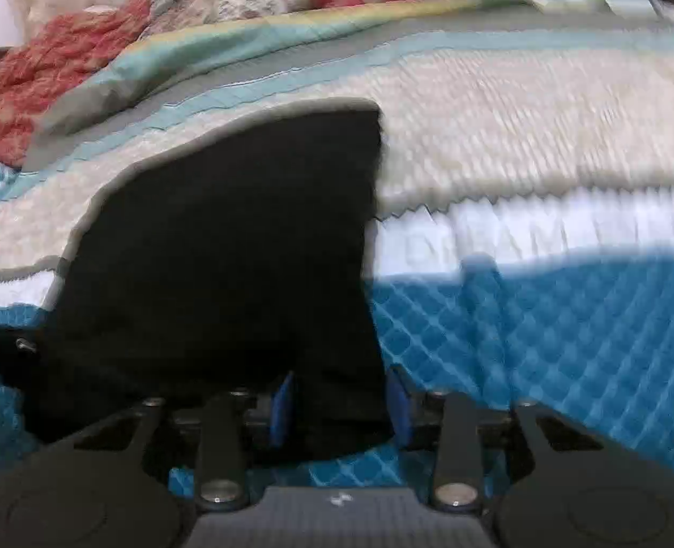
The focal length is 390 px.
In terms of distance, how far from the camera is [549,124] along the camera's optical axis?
0.232 meters

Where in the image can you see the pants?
[240,260]

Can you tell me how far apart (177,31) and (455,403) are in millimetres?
793

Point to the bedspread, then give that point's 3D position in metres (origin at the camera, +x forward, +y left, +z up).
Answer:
(560, 152), at (0.209, -0.137, 0.075)

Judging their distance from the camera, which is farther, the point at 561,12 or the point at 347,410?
the point at 561,12

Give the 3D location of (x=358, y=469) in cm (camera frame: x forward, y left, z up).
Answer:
(12.1, -0.7, -6.5)

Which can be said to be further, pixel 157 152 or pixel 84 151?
pixel 84 151

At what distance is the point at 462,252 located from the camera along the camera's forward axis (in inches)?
7.14

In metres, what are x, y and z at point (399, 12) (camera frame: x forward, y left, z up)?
(0.532, -0.098, 0.418)

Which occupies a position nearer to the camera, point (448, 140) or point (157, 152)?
point (448, 140)

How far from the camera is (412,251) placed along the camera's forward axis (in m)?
0.192

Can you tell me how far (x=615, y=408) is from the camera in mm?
111

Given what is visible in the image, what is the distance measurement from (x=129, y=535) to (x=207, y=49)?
0.738 meters

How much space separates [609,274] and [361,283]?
114mm

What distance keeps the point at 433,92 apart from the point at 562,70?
0.443 ft

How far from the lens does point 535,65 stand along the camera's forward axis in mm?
315

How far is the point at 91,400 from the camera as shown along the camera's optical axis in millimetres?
137

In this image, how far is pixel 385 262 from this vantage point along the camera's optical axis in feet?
0.627

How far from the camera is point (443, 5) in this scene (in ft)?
1.713
